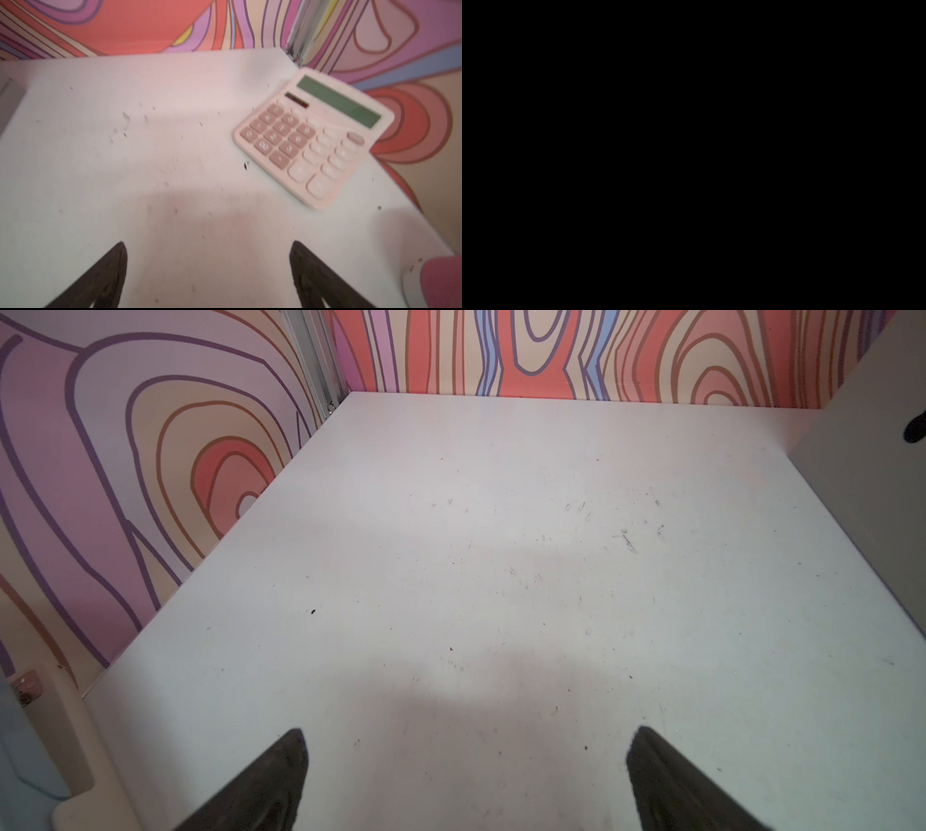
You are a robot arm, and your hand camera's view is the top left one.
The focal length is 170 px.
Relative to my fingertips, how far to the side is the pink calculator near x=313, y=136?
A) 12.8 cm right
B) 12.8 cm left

A

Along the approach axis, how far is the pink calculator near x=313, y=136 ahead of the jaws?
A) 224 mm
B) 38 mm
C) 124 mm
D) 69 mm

C

